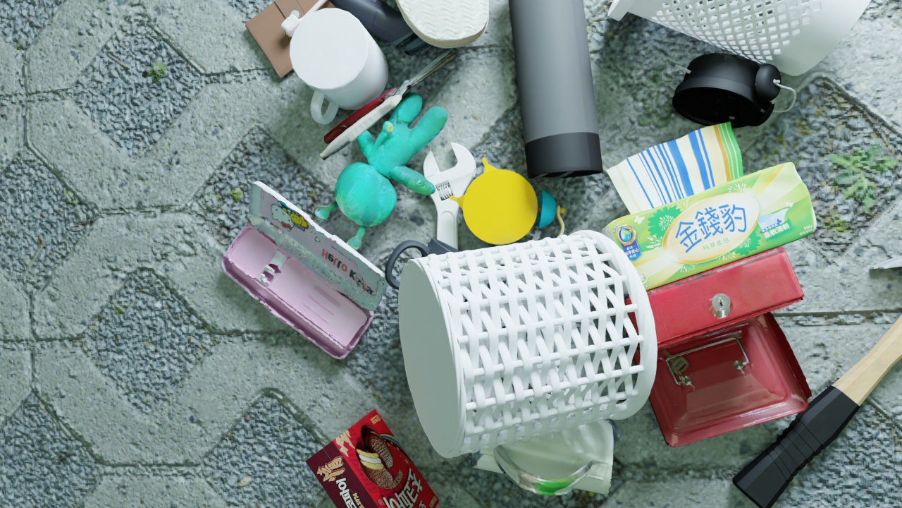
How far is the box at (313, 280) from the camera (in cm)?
77.4
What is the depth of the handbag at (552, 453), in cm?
66.6
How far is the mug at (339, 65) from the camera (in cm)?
75.6
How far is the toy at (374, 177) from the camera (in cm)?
75.3
